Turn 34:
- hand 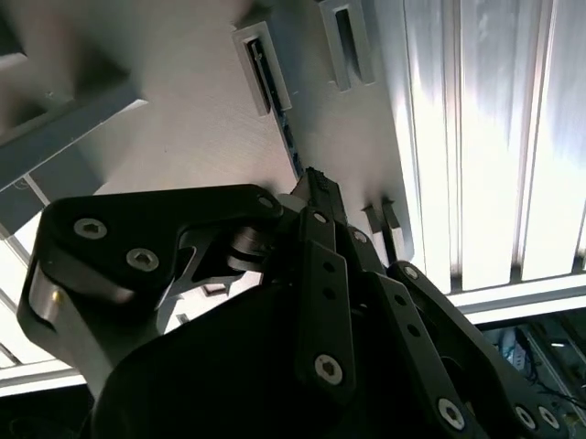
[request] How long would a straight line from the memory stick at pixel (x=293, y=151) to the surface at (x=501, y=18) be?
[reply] around 10.9 cm
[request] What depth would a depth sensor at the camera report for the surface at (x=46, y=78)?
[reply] around 17.2 cm
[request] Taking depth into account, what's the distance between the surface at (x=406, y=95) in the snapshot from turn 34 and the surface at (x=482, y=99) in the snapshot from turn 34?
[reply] around 3.8 cm
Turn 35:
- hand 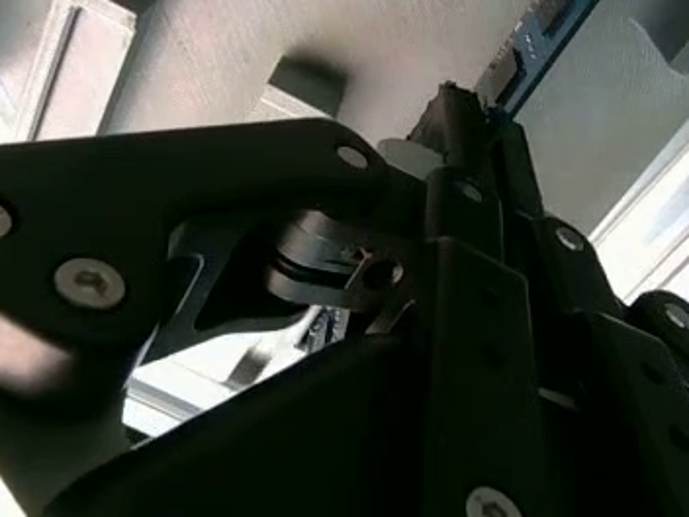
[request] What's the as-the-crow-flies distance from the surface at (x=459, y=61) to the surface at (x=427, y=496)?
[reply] around 12.8 cm
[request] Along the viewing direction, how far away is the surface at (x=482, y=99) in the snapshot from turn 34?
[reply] around 17.8 cm
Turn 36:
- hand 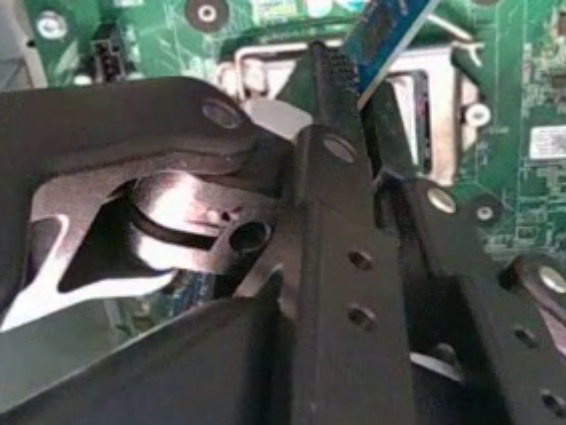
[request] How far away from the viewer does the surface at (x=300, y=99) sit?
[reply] around 15.2 cm
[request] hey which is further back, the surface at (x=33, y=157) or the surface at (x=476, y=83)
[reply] the surface at (x=476, y=83)
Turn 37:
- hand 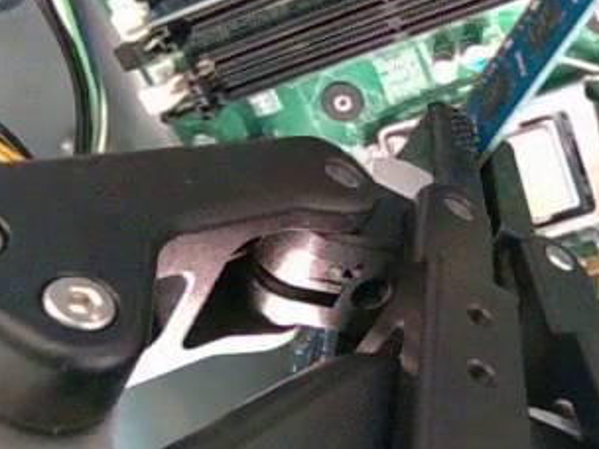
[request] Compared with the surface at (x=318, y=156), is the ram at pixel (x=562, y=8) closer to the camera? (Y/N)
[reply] N
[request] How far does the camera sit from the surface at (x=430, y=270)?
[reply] around 10.0 cm
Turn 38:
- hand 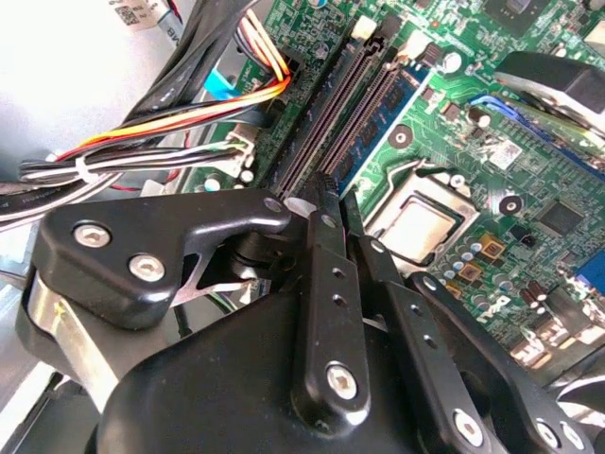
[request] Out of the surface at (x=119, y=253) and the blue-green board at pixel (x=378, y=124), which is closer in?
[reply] the surface at (x=119, y=253)
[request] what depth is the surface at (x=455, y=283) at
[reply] around 22.9 cm
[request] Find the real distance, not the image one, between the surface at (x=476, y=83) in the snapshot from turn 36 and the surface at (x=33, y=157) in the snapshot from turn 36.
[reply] around 15.8 cm
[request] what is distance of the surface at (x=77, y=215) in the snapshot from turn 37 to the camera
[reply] around 8.7 cm
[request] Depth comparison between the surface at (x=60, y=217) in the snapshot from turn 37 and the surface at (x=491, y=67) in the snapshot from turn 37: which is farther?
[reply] the surface at (x=491, y=67) in the snapshot from turn 37
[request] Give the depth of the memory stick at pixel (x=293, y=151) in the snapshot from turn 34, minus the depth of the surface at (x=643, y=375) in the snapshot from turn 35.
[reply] 8.3 cm
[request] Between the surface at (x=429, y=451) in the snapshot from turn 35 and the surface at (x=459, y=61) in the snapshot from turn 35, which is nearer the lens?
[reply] the surface at (x=429, y=451) in the snapshot from turn 35
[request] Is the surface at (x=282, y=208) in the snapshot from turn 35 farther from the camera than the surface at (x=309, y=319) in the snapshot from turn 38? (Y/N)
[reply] Y
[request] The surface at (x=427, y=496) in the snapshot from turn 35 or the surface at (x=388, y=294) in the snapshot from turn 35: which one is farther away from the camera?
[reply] the surface at (x=388, y=294) in the snapshot from turn 35
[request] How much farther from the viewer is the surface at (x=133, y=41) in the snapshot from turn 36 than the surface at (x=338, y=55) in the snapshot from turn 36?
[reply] around 5.5 cm
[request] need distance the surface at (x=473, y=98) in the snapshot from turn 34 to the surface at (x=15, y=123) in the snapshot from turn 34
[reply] around 23.3 cm
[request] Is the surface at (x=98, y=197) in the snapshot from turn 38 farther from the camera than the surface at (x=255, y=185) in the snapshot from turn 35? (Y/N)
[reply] Y
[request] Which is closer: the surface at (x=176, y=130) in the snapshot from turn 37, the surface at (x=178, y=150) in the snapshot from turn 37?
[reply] the surface at (x=178, y=150) in the snapshot from turn 37
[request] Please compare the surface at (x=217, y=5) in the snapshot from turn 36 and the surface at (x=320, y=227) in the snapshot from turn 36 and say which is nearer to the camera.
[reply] the surface at (x=320, y=227) in the snapshot from turn 36
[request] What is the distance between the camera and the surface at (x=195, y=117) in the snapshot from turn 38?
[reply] around 13.0 cm
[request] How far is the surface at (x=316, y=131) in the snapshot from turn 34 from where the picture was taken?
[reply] around 18.5 cm
